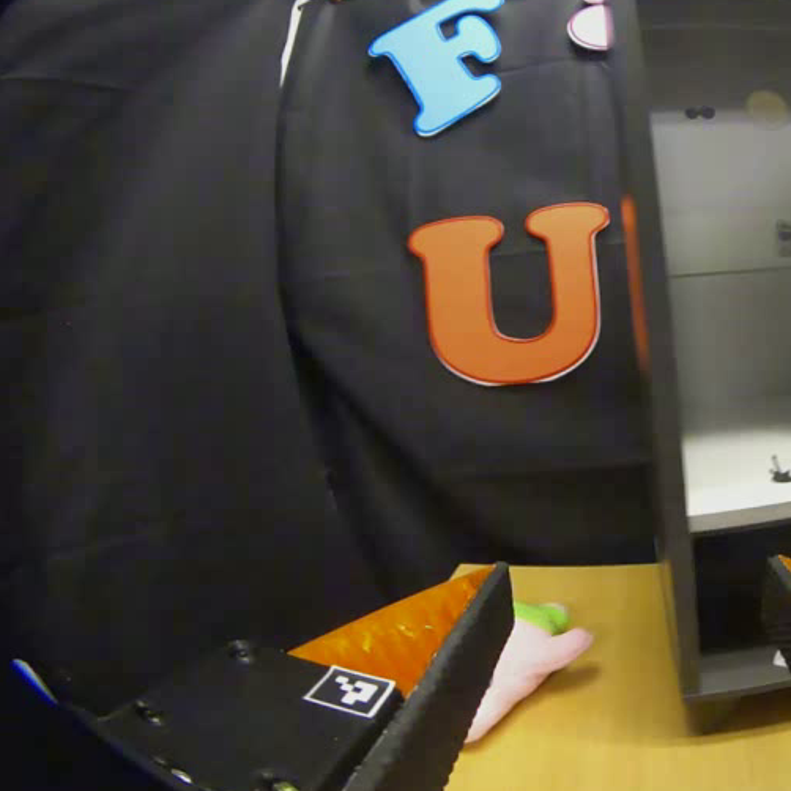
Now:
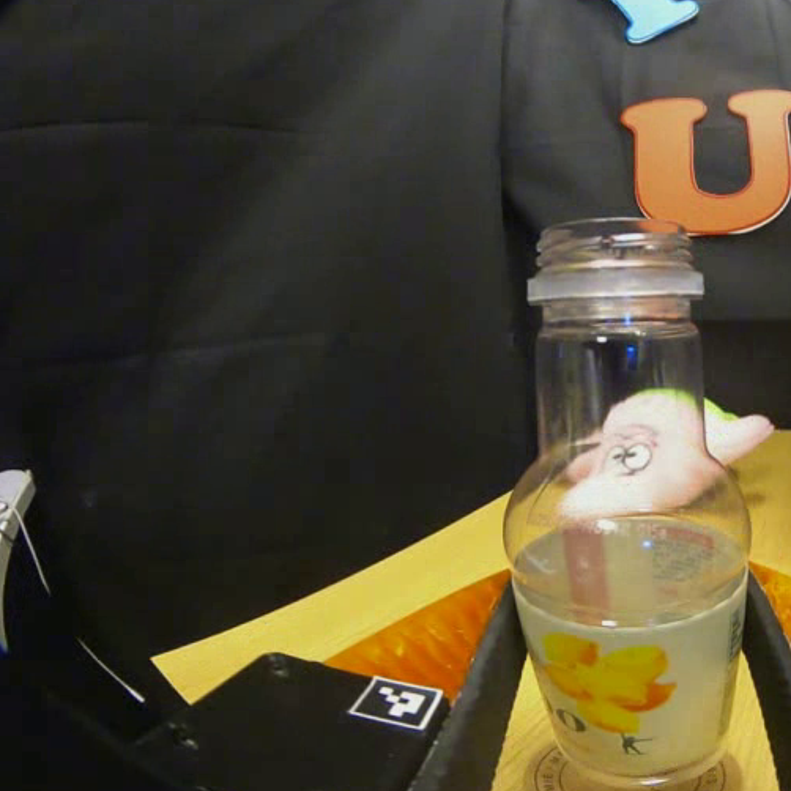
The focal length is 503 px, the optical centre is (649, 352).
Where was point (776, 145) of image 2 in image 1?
[581, 276]
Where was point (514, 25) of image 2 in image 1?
[294, 112]
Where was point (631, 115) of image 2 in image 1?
[419, 239]
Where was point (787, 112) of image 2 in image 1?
[593, 232]
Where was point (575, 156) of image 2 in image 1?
[364, 293]
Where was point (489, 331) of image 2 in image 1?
[306, 486]
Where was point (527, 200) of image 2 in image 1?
[319, 347]
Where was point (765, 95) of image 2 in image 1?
[569, 210]
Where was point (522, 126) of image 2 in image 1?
[303, 250]
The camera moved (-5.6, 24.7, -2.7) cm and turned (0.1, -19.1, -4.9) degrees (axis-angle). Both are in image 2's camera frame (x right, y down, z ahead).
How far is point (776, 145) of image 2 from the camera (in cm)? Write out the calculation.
Same point in image 1: (581, 276)
Lens distortion: too large to triangulate
Estimated depth ≈ 69.2 cm
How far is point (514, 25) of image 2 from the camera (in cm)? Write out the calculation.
Same point in image 1: (294, 112)
Lens distortion: too large to triangulate
Estimated depth ≈ 79.7 cm
